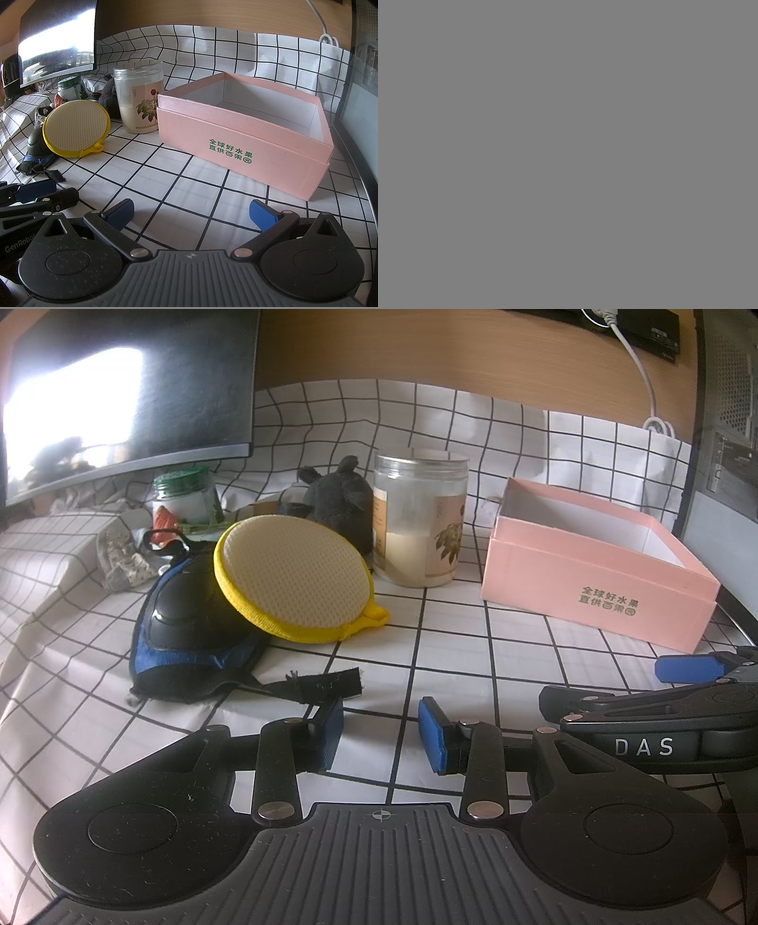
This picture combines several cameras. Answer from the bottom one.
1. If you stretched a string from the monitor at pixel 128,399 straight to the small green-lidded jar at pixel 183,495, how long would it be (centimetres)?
22.4 cm.
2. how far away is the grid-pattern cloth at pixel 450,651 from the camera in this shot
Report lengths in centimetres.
21.4 cm.
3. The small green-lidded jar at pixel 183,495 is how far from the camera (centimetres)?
30.2 cm.
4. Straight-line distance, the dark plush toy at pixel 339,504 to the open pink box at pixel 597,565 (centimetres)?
20.5 cm.
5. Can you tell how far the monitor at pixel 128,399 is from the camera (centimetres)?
31.5 cm.
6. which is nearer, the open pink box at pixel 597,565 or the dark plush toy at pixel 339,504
The open pink box.
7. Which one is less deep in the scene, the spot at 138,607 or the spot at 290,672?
The spot at 290,672.
